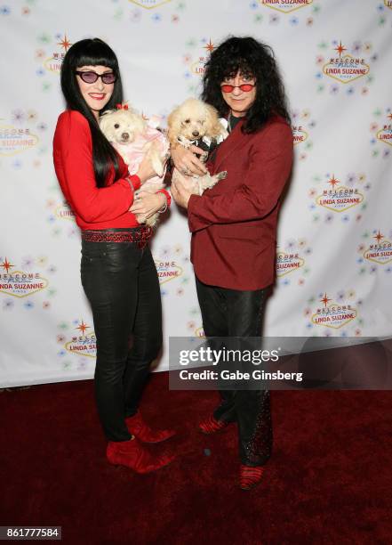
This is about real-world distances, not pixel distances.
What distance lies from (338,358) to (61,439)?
209cm

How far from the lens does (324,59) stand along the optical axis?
8.75ft

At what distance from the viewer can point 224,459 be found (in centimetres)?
211

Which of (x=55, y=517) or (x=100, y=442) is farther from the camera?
(x=100, y=442)

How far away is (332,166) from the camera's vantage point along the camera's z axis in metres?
2.89

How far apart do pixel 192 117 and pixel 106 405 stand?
1405 mm

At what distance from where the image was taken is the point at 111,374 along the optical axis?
6.04ft

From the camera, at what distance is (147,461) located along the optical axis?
2029 mm

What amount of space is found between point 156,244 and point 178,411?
1.13 metres

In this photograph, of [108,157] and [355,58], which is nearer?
[108,157]

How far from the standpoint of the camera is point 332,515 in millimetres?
1759

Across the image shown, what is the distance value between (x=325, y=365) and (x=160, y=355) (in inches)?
48.9

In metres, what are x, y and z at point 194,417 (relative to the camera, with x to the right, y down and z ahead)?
(-0.01, 0.88, 2.45)

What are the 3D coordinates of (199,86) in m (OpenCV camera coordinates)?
(0.02, -1.18, 2.55)

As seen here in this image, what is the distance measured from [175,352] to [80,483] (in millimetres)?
1259

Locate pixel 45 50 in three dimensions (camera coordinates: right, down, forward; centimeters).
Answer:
(-87, -128, 232)

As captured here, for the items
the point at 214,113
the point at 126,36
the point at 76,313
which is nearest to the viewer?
the point at 214,113

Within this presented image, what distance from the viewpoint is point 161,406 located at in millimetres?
2578

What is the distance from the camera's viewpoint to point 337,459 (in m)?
2.07

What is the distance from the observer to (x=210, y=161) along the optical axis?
1968 millimetres

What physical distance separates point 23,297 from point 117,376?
1.20 metres

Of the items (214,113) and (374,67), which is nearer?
(214,113)

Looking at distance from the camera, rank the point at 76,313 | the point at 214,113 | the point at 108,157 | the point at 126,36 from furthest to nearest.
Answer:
the point at 76,313, the point at 126,36, the point at 214,113, the point at 108,157
